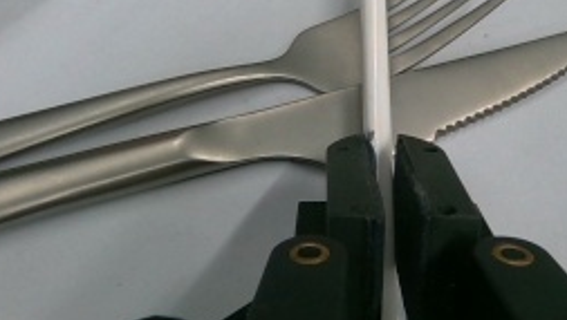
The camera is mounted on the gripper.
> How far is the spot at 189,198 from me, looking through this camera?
11.3 cm
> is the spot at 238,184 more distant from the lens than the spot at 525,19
No
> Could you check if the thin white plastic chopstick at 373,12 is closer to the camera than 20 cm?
Yes
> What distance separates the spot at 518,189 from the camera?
11.5 cm
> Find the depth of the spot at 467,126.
12.2 cm
